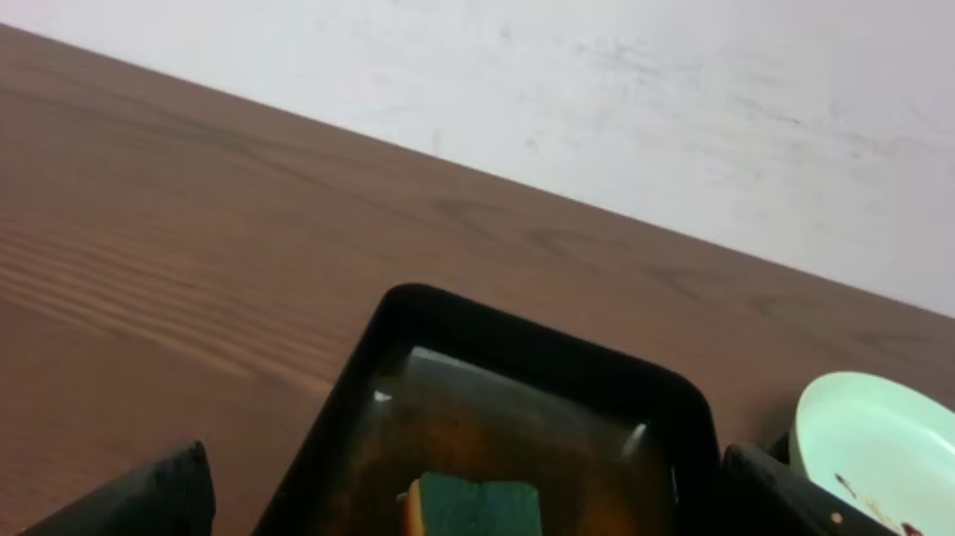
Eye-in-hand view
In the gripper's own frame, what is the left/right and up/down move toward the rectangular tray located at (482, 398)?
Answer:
1.0cm right, then 14.9cm down
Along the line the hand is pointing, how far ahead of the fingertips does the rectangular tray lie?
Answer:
20.3cm
